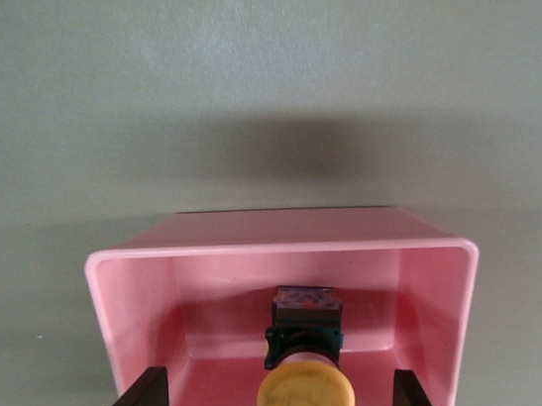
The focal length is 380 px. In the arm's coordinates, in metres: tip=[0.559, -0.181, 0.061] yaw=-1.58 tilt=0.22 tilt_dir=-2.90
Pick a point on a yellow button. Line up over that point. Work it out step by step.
Yellow button: at (305, 401)
Spot straight below the gripper: (284, 378)
Error right in the image ≈ 0.008 m
Error up in the image ≈ 0.002 m
Image right, in the arm's axes = (cos(yaw), sin(yaw)) = (cos(-1.58), sin(-1.58)) = (-0.009, -1.000)
Image up, in the arm's axes = (-sin(yaw), cos(yaw)) = (1.000, -0.009)
Move = error right · image right + error up · image up = 0.008 · (-0.009, -1.000) + 0.002 · (1.000, -0.009) = (0.002, -0.008) m
New position = tip + move = (0.559, -0.181) + (0.002, -0.008) = (0.561, -0.189) m
Length of the move = √(0.002² + (-0.008)²) = 0.008 m
Lined up before the move (within 0.02 m)? 0.008 < 0.02, so yes
